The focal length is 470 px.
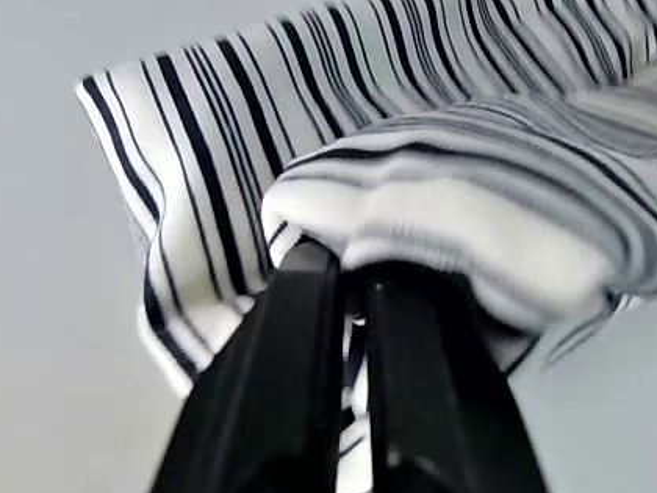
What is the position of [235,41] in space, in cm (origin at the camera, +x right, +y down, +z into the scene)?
(-3.1, -6.8, 15.8)

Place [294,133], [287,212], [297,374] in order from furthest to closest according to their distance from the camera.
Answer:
[294,133] → [287,212] → [297,374]

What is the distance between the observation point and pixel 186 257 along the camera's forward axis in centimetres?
12.8

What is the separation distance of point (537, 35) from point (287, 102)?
0.107 metres

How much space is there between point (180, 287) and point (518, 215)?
90 millimetres

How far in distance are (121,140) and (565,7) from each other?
172mm

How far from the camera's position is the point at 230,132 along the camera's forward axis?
0.143 meters

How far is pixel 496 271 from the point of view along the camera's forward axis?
0.221 ft

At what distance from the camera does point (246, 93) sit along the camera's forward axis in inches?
5.90

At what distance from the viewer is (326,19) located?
0.169 m

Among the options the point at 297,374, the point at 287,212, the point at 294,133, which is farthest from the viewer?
the point at 294,133

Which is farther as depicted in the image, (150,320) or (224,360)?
(150,320)

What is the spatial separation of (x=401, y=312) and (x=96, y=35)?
0.512ft

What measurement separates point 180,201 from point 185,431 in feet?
0.277

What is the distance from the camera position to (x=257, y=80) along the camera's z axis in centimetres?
15.3

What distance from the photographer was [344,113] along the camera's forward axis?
0.518ft

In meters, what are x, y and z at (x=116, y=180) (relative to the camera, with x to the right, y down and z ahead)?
(-0.060, -0.019, 0.141)

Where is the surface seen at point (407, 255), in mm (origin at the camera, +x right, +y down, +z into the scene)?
(12, 1, 71)

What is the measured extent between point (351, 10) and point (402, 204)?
0.416ft

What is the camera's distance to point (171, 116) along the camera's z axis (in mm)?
143

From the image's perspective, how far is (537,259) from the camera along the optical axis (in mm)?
68

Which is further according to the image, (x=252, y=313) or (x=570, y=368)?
(x=570, y=368)

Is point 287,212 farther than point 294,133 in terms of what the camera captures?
No
